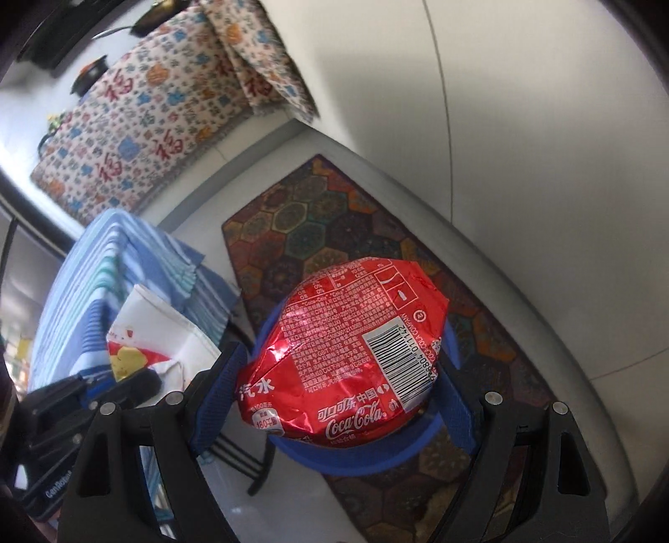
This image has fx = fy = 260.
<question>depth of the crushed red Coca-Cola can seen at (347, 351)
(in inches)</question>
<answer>In this image, the depth of the crushed red Coca-Cola can seen at (347, 351) is roughly 3.9 inches.</answer>
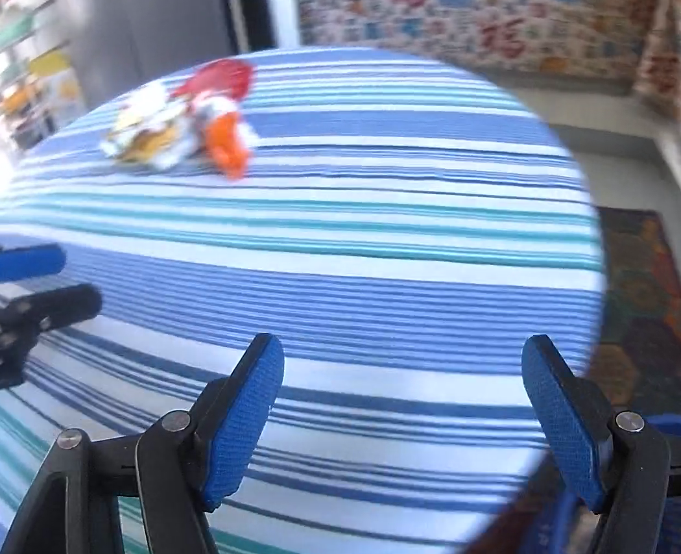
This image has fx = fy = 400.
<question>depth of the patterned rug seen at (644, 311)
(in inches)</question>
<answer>In this image, the depth of the patterned rug seen at (644, 311) is roughly 25.1 inches.</answer>
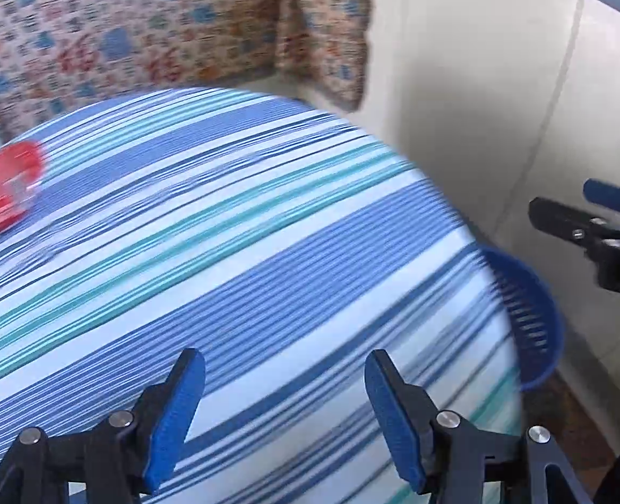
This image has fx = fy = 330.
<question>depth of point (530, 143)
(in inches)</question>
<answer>In this image, the depth of point (530, 143) is roughly 21.1 inches.</answer>
